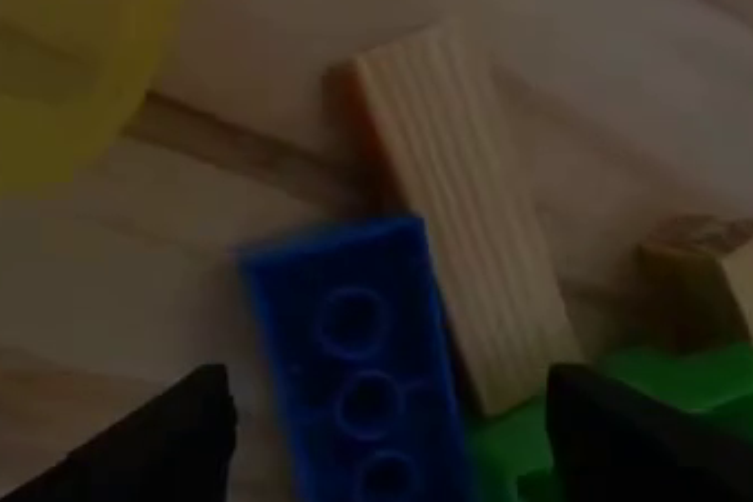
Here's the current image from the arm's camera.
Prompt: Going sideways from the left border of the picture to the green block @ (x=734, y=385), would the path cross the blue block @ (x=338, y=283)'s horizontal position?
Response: Yes.

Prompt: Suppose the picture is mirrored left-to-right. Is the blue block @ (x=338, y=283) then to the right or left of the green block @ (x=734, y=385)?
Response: Right.

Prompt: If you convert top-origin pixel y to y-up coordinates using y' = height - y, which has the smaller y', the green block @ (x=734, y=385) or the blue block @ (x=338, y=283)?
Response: The green block.

